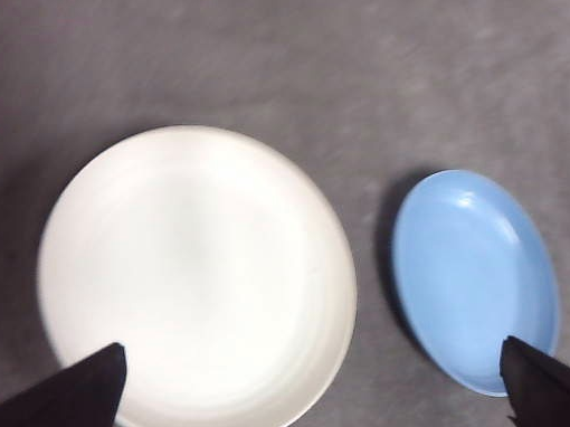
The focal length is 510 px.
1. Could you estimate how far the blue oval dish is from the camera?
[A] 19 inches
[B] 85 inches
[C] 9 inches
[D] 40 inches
A
